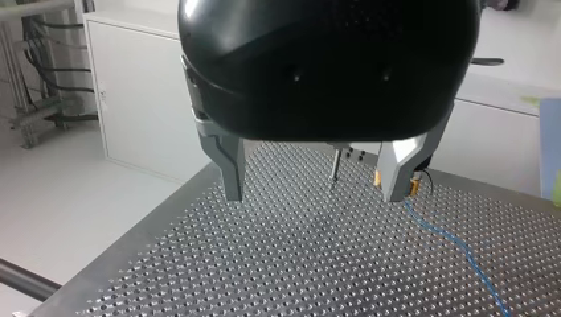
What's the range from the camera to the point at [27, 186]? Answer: Roughly 1.84 m.
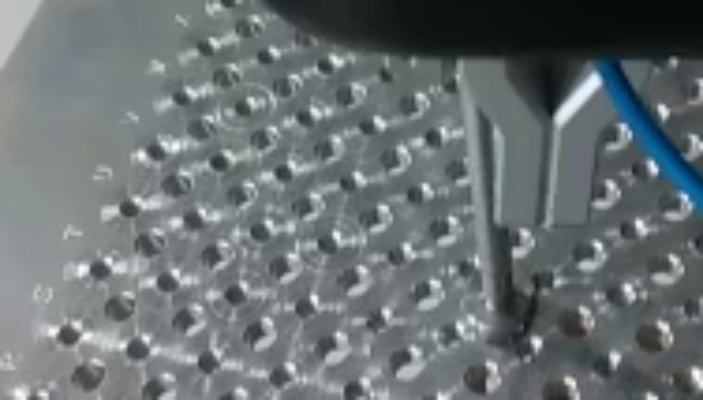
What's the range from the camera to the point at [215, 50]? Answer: Roughly 0.36 m.
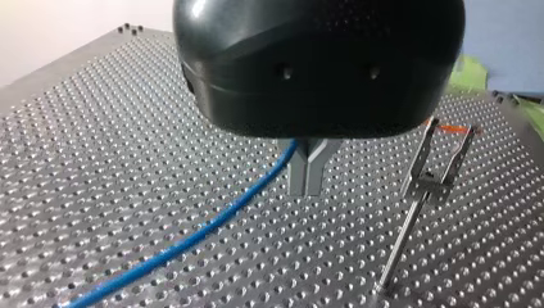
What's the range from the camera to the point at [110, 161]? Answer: Roughly 0.45 m.
